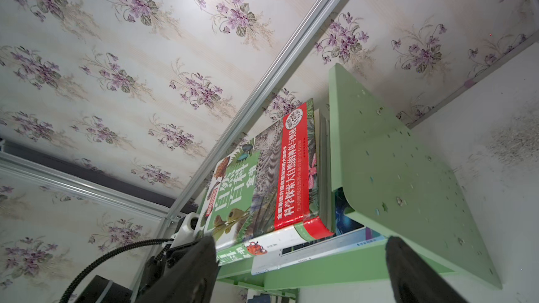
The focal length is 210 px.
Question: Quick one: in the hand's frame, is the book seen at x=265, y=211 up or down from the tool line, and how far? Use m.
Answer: down by 0.109

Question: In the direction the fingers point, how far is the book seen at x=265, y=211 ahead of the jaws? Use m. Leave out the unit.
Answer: 0.122

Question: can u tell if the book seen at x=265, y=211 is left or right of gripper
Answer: left

